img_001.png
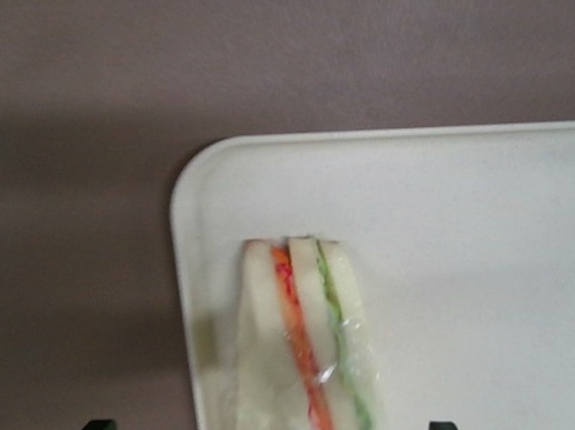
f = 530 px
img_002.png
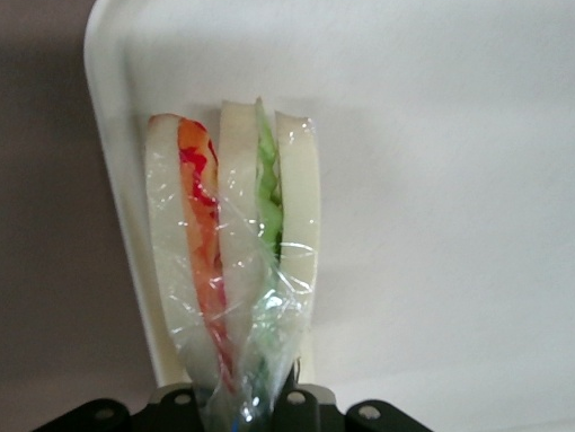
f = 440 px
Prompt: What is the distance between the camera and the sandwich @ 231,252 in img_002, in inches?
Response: The depth is 4.5 in.

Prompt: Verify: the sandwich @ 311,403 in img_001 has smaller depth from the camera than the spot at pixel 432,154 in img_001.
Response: Yes

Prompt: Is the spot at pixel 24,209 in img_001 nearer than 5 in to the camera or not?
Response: No

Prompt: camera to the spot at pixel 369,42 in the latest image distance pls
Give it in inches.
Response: It's roughly 6.4 in from the lens.

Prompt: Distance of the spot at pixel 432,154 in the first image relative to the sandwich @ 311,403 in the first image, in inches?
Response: Around 5.1 in.

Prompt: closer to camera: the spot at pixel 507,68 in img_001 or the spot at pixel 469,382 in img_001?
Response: The spot at pixel 507,68 in img_001 is closer.

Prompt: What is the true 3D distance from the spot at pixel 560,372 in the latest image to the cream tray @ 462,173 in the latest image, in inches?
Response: ~5.7 in

